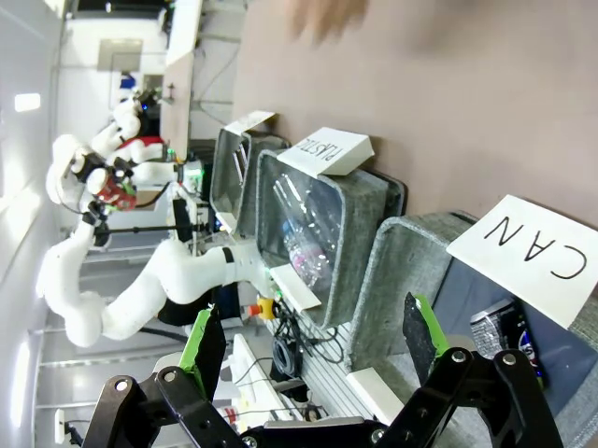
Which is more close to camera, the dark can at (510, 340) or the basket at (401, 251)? the dark can
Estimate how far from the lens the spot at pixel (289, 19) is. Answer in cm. Close to 63.0 cm.
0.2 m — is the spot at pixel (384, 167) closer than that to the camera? no
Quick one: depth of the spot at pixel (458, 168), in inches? About 13.2 in from the camera.
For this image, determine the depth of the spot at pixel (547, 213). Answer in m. 0.233 m.
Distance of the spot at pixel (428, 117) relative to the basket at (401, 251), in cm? That's roughly 16.6 cm.
